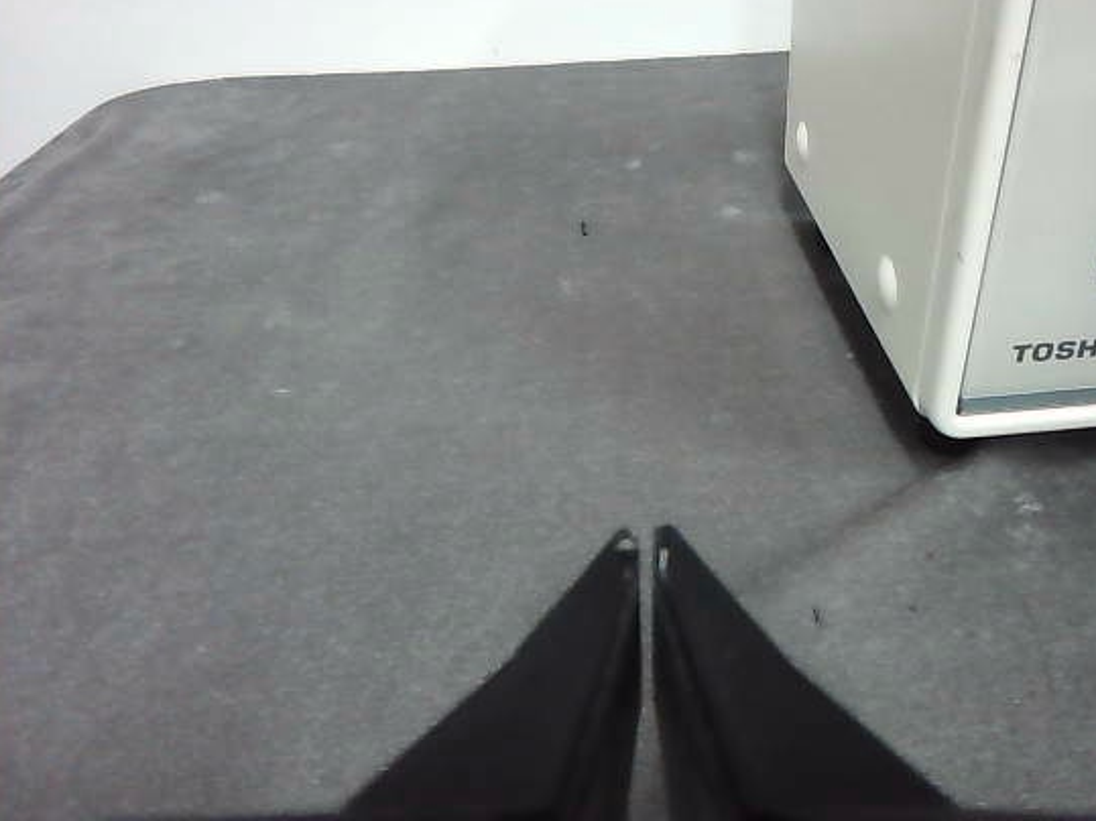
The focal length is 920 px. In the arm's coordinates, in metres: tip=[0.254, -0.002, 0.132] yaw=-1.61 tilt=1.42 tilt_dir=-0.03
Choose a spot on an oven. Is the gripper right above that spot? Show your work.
Oven: at (897, 112)
Going straight down, the gripper lands: below the image
Gap right in the image ≈ 0.075 m
Gap up in the image ≈ 0.173 m
Image right, in the arm's axes = (cos(yaw), sin(yaw)) = (cos(-1.61), sin(-1.61)) = (-0.039, -0.999)
Image up, in the arm's axes = (-sin(yaw), cos(yaw)) = (0.999, -0.039)
Move = gap right × image right + gap up × image up = 0.075 × (-0.039, -0.999) + 0.173 × (0.999, -0.039) = (0.170, -0.082) m
Target = tip + move = (0.254, -0.002) + (0.170, -0.082) = (0.424, -0.084) m
Distance to move = √(0.170² + (-0.082)²) = 0.189 m
Lined up (within 0.02 m)? 0.189 ≥ 0.02, so no
